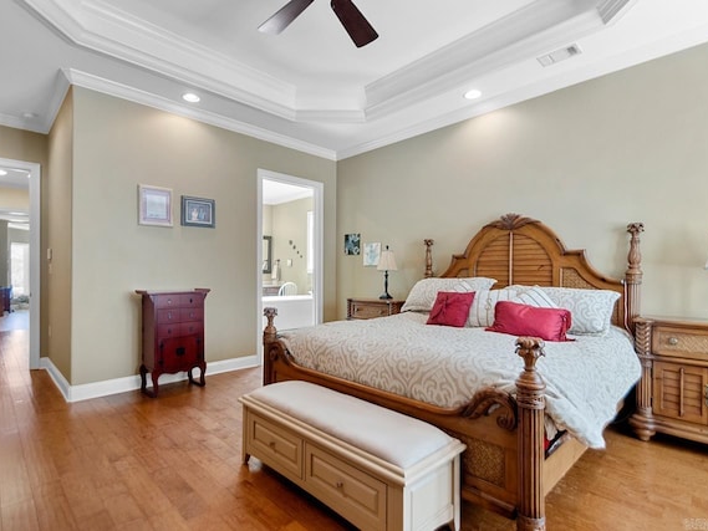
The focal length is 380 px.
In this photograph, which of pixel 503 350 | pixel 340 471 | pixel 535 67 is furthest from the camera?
pixel 535 67

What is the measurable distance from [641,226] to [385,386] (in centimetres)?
240

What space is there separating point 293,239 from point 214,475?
6.85m

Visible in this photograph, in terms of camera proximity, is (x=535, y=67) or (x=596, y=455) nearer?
(x=596, y=455)

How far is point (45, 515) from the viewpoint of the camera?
174cm

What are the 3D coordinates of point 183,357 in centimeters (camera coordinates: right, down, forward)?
(-164, 88, 362)

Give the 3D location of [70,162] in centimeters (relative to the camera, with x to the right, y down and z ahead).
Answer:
(-250, -91, 331)

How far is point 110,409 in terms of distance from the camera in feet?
10.1

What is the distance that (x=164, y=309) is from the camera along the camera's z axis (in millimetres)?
3466

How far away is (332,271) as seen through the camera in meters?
5.49

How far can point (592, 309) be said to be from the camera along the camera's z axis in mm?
2725

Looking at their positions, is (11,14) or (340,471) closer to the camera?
(340,471)

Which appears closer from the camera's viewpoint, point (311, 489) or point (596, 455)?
point (311, 489)

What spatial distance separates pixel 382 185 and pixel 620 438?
11.5ft

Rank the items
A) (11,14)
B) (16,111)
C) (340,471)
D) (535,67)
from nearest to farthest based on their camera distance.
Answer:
(340,471) < (11,14) < (535,67) < (16,111)

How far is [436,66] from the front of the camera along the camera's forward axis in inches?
141

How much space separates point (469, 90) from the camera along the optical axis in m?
3.63

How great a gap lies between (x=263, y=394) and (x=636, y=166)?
3.26 meters

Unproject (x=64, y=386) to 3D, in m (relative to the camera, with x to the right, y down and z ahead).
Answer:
(-2.67, 1.11, 3.45)

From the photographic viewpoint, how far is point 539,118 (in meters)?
3.57

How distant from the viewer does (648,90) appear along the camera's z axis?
300cm

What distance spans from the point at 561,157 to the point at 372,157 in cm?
237

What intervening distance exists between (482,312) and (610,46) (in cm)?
227
